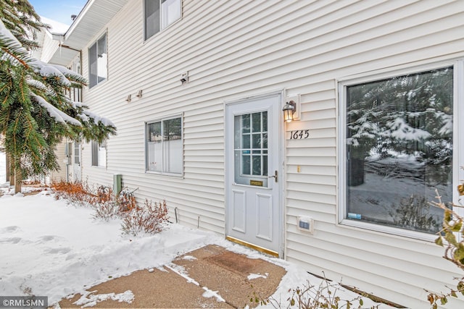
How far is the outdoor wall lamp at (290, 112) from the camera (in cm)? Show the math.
Opposite edges: (290, 100), (290, 122)
Actual size ≈ 26.8 cm
Size in pixels = 122 − 100 = 22 px
Focal length ≈ 250 px
Depth = focal length × actual size ÷ size in pixels = 250 × 26.8 ÷ 22 = 304.5 cm
